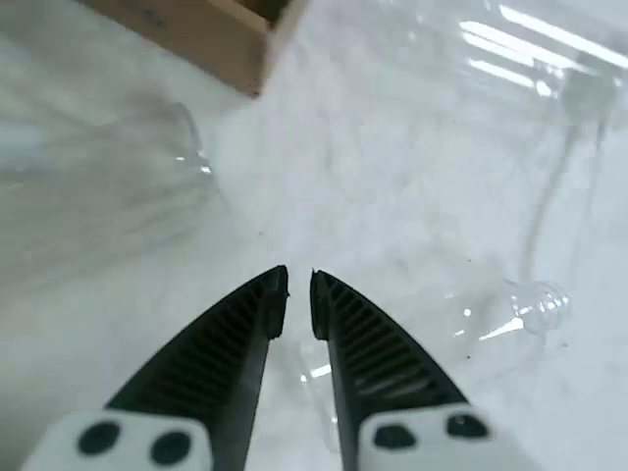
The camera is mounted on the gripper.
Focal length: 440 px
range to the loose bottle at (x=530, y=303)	0.251m
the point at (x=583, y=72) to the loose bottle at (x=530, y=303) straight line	0.149m
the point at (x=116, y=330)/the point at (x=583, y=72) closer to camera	The point at (x=116, y=330)
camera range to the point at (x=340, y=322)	0.117m
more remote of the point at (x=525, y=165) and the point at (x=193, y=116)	The point at (x=525, y=165)
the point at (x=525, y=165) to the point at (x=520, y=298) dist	0.077m
